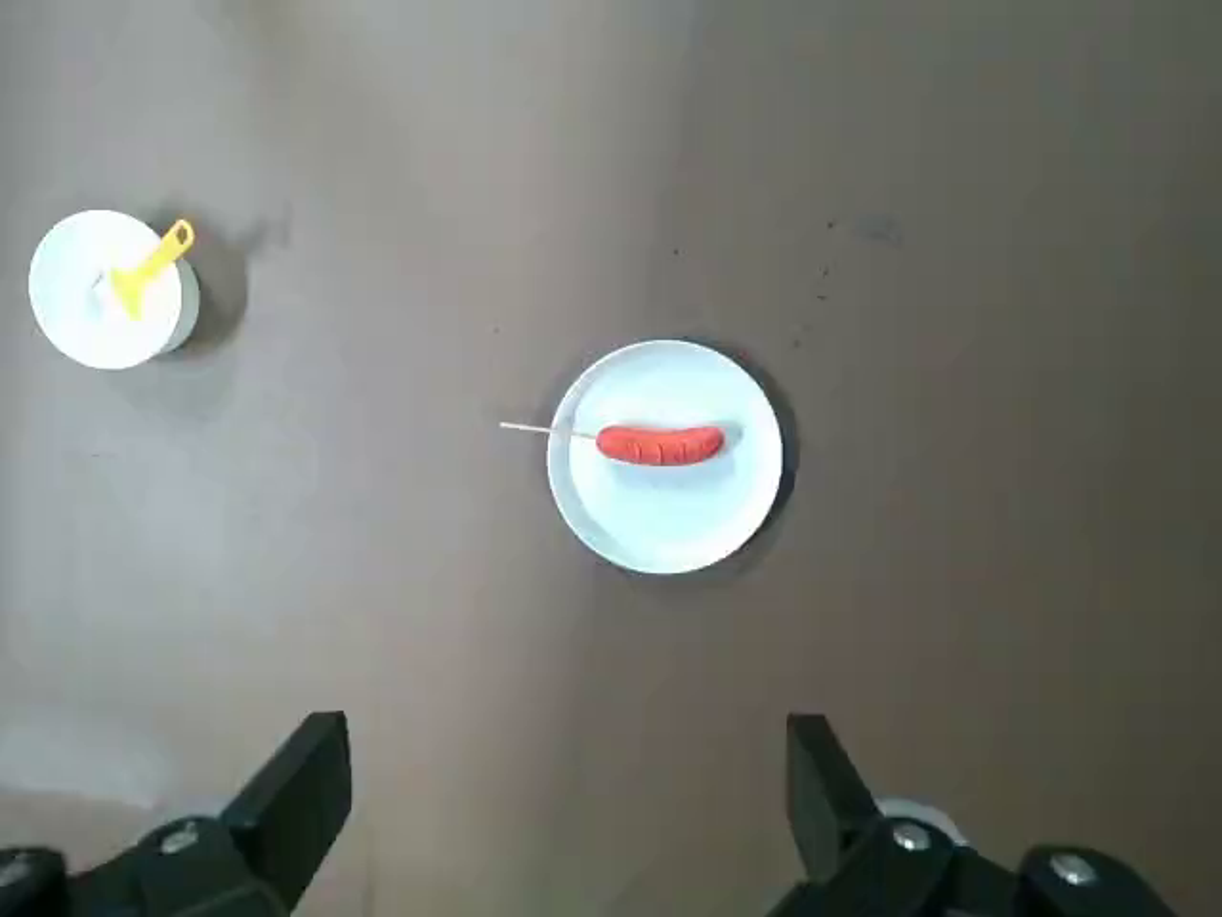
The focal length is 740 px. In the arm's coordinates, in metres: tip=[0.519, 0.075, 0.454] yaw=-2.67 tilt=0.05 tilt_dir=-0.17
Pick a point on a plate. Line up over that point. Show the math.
Plate: pixel (665, 501)
Going straight down, the gripper lands at: (628, 482)
Gap right in the picture ≈ 0.030 m
Gap up in the picture ≈ -0.015 m
Picture right, in the arm's axes = (cos(yaw), sin(yaw)) = (cos(-2.67), sin(-2.67)) = (-0.891, -0.454)
Picture up, in the arm's axes = (-sin(yaw), cos(yaw)) = (0.454, -0.891)
Move = gap right * picture right + gap up * picture up = 0.030 * (-0.891, -0.454) + (-0.015) * (0.454, -0.891) = (-0.034, 0.000) m
Goal = tip + move = (0.519, 0.075) + (-0.034, 0.000) = (0.485, 0.075) m
Distance to move = sqrt((-0.034)^2 + 0.000^2) = 0.034 m
Lined up to begin with (within 0.02 m)? 0.034 >= 0.02, so no
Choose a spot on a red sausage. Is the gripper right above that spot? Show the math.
Red sausage: pixel (661, 446)
Going straight down, the gripper lands at: (628, 482)
Gap right in the picture ≈ 0.026 m
Gap up in the picture ≈ 0.031 m
Picture right, in the arm's axes = (cos(yaw), sin(yaw)) = (cos(-2.67), sin(-2.67)) = (-0.891, -0.454)
Picture up, in the arm's axes = (-sin(yaw), cos(yaw)) = (0.454, -0.891)
Move = gap right * picture right + gap up * picture up = 0.026 * (-0.891, -0.454) + 0.031 * (0.454, -0.891) = (-0.009, -0.039) m
Goal = tip + move = (0.519, 0.075) + (-0.009, -0.039) = (0.510, 0.036) m
Distance to move = sqrt((-0.009)^2 + (-0.039)^2) = 0.040 m
Lined up (within 0.02 m)? 0.040 >= 0.02, so no
